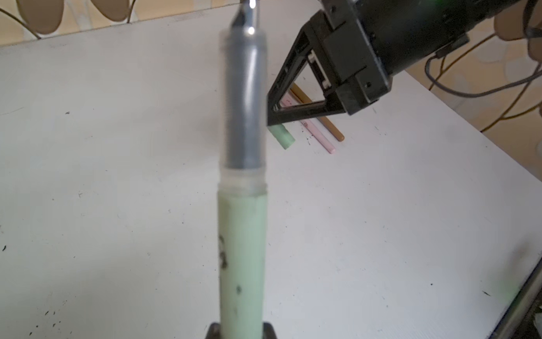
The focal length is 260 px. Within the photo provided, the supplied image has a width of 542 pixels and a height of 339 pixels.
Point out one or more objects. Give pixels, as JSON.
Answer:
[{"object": "pale green pen", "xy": [242, 240]}, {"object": "brown pen", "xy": [323, 120]}]

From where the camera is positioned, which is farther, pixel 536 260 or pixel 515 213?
pixel 515 213

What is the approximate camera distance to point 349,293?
1.015ft

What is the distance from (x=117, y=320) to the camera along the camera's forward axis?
231mm

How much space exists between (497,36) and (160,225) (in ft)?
2.218

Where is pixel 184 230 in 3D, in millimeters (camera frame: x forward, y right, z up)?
(299, -105, -69)

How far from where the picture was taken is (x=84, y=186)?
296mm

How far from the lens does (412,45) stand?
0.178m

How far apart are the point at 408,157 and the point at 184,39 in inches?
18.02

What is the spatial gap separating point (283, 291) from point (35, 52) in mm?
516

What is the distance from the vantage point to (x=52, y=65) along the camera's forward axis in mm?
391

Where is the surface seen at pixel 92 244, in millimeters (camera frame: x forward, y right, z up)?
(263, -198, -77)

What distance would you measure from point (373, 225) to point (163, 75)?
401 mm

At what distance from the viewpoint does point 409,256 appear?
0.359m

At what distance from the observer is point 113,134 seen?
0.349 meters

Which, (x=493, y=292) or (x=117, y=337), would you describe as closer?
(x=117, y=337)

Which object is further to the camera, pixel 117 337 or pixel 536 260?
pixel 536 260

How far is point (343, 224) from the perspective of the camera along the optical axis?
36.1cm
